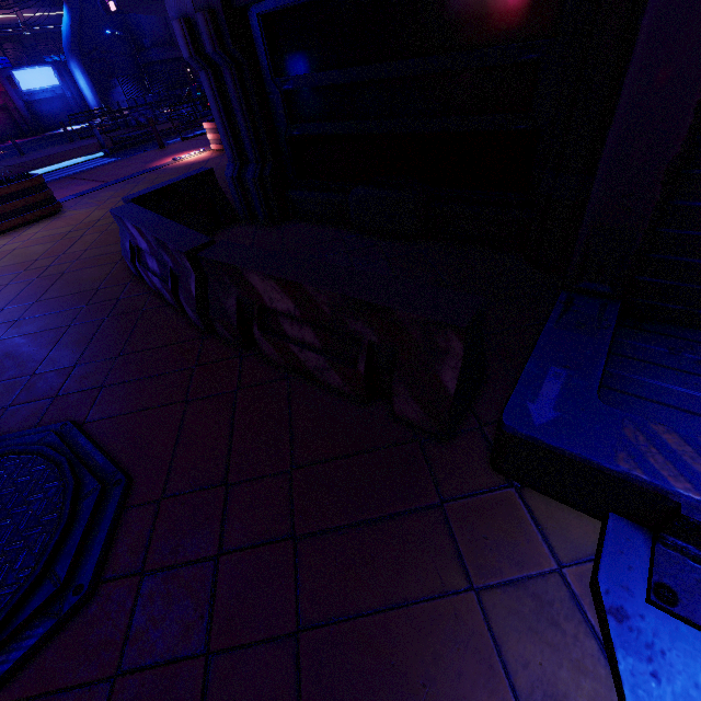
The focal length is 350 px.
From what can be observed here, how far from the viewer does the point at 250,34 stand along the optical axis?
4.54 m

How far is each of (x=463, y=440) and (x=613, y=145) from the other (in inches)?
78.1

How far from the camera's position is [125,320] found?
13.7 feet

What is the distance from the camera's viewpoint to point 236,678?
5.26 feet

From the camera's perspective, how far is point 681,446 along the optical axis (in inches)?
65.6

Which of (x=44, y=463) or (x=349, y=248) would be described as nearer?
(x=44, y=463)

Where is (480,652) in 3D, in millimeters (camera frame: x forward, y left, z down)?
(1553, -575, 1337)

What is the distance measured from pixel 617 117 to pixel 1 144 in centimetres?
4571

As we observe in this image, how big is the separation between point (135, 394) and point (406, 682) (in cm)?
292

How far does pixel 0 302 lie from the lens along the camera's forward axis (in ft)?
16.6

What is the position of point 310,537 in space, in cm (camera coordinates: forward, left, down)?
(202, 23, 108)

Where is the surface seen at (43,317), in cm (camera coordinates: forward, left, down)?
(455, 399, -43)

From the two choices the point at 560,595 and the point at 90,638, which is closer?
the point at 560,595

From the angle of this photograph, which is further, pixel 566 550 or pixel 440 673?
pixel 566 550

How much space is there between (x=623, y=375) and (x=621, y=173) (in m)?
1.25

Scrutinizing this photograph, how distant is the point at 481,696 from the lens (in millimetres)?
1452

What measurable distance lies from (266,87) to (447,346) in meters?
4.97

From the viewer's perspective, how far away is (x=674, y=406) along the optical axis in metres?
2.09

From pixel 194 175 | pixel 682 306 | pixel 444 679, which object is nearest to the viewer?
pixel 444 679

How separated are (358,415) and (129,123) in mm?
35717

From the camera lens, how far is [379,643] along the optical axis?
162 centimetres

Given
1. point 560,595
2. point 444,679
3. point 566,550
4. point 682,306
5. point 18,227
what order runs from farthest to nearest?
point 18,227, point 682,306, point 566,550, point 560,595, point 444,679

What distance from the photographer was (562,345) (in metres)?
2.27
